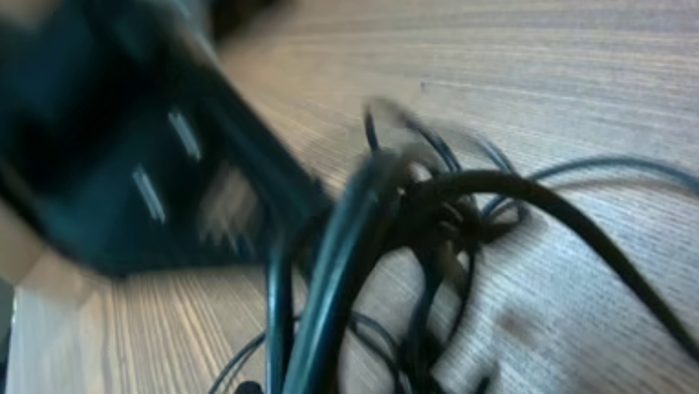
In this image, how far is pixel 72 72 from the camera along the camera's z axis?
0.478 ft

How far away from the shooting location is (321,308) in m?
0.074

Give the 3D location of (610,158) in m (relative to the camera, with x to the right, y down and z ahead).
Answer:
(0.113, -0.017, 0.274)

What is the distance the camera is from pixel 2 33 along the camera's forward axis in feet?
0.554

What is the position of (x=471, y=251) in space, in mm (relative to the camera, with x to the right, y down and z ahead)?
(58, 27, 297)

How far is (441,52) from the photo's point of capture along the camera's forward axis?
0.419 meters

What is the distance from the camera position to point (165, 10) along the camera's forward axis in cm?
15.6

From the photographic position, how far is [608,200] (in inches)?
10.34

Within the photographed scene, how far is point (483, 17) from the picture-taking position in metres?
0.406

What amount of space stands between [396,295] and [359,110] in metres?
0.181

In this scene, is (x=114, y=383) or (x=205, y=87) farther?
(x=114, y=383)

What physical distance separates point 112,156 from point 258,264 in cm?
5.0

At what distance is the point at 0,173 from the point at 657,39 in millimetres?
286

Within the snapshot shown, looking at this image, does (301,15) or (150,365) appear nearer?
(150,365)

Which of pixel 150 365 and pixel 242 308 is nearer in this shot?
pixel 242 308

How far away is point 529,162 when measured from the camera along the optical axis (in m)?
0.305

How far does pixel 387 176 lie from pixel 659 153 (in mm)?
214
